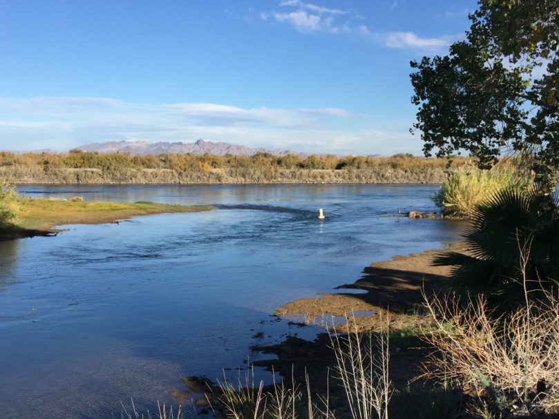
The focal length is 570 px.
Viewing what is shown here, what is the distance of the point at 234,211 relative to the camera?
3789cm

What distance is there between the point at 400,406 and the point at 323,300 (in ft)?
22.0

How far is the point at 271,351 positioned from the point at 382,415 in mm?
3615

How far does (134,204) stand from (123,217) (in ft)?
20.7

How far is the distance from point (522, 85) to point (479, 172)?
25.5 metres

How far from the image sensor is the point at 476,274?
309 inches

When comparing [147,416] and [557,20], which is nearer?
[147,416]

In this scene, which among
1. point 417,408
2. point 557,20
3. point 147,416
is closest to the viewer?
point 417,408

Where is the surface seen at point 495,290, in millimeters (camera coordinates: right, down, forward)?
(2836, 1066, 7530)

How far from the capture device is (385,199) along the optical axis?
159 feet

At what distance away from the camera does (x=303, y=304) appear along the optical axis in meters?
11.5

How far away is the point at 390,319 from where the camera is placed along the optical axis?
10.3 meters

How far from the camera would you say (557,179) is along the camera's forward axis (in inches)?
337

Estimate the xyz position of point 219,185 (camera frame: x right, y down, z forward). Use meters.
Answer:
(-7.80, -3.12, 73.72)

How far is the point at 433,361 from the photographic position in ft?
21.7

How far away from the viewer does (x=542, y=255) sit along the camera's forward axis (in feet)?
24.3

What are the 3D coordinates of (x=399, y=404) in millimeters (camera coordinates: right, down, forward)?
(1112, 1819, 5264)

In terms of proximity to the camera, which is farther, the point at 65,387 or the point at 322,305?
the point at 322,305

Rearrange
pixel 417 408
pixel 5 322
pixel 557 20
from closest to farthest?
pixel 417 408 → pixel 557 20 → pixel 5 322

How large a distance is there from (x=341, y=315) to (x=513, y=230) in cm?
389

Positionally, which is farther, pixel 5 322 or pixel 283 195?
pixel 283 195

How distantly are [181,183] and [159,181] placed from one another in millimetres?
3187

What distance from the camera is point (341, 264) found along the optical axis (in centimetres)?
1698
